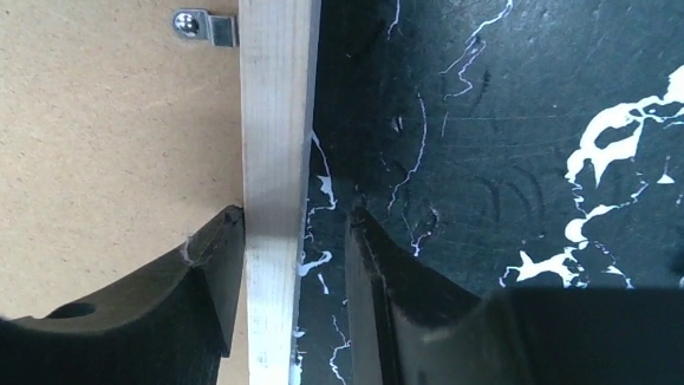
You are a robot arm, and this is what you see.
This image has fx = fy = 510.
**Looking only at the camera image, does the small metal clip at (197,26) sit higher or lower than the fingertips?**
Higher

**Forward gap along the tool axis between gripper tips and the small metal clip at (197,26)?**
2.1 cm

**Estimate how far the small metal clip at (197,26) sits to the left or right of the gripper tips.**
Left: 2.1 cm

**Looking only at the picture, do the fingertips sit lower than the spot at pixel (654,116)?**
Yes

